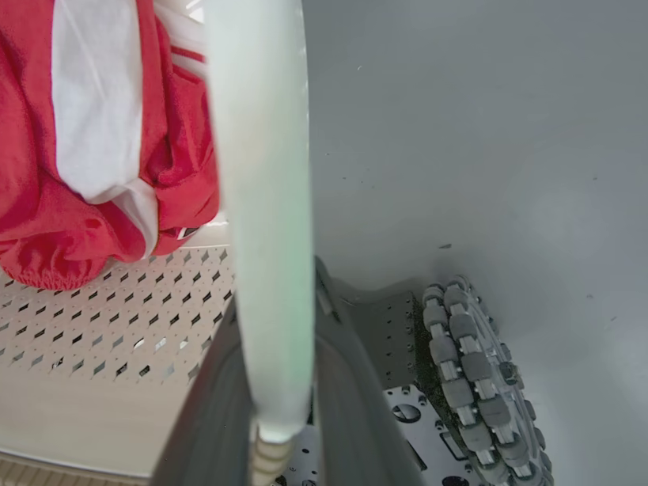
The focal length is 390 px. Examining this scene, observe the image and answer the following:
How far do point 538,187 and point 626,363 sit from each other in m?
0.280

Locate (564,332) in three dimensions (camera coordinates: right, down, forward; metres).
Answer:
(0.292, 0.109, 0.509)

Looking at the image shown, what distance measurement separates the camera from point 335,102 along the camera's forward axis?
1.321 feet

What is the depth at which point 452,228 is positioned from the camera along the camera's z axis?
17.94 inches

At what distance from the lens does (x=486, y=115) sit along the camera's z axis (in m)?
0.394

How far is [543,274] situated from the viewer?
47.2cm

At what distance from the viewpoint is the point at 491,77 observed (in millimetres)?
377

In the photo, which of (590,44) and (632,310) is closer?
(590,44)

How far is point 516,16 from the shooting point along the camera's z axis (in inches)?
13.78

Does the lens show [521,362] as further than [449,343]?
Yes

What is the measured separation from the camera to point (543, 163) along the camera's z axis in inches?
16.11

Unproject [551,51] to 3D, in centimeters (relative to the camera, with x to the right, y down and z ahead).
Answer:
(19.8, -16.8, 36.0)

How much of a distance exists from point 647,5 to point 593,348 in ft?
1.242

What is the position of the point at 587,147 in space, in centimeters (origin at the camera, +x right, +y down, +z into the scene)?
(24.9, -9.1, 39.6)

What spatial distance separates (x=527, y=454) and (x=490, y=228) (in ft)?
0.729

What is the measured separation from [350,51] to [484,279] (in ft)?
0.983

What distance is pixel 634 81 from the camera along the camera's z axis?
1.186ft

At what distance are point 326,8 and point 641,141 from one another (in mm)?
317

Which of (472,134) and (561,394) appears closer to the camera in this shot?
(472,134)

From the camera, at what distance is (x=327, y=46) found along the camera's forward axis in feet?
1.240

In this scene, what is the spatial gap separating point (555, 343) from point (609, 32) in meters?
0.353
